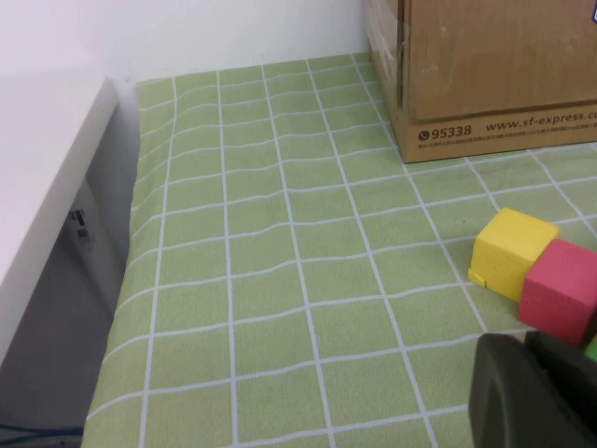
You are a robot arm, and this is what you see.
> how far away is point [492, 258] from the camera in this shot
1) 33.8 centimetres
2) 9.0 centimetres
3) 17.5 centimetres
1
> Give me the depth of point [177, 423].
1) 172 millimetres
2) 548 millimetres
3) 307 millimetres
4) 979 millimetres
3
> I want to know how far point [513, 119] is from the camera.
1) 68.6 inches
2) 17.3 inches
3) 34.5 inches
2
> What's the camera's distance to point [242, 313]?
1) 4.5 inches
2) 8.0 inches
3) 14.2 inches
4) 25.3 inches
3
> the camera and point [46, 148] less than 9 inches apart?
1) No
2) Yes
1
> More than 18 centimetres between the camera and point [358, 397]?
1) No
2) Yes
2
